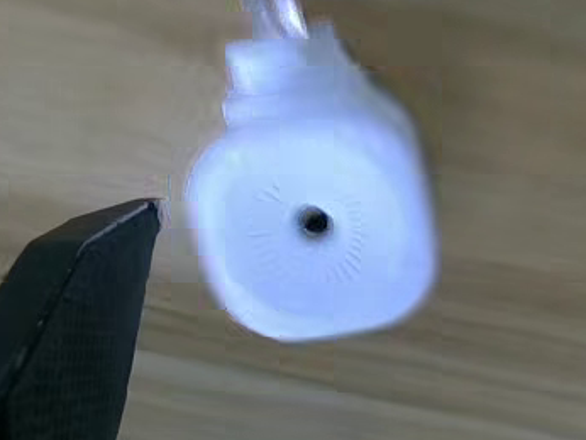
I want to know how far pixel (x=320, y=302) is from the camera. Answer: 13.8 cm.
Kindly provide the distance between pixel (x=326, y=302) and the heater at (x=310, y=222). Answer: 1.7 cm.
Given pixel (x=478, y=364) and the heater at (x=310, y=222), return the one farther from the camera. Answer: Pixel (x=478, y=364).
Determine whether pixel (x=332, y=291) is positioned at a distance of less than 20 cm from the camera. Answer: Yes.
